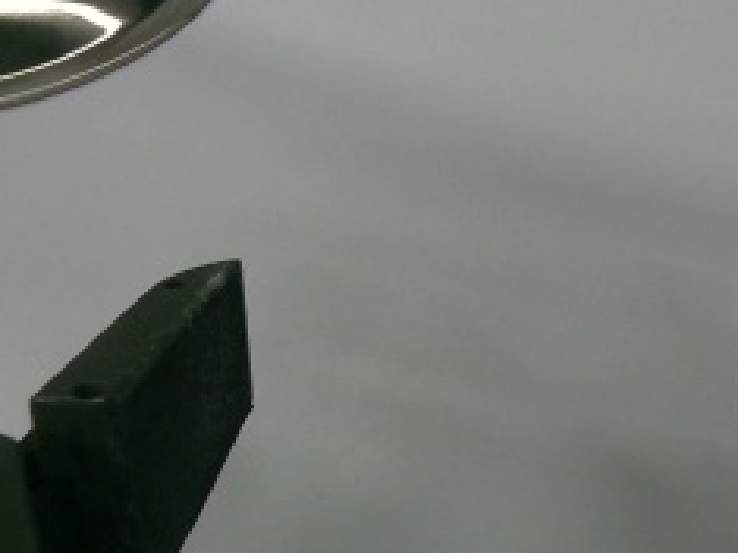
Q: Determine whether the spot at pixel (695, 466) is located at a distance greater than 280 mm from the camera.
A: Nope
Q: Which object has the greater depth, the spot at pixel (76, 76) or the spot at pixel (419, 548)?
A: The more distant is the spot at pixel (76, 76).
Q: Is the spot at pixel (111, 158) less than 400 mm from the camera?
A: Yep
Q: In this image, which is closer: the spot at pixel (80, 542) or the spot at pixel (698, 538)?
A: The nearer one is the spot at pixel (80, 542).
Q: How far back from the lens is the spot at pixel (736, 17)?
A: Its depth is about 180 mm.
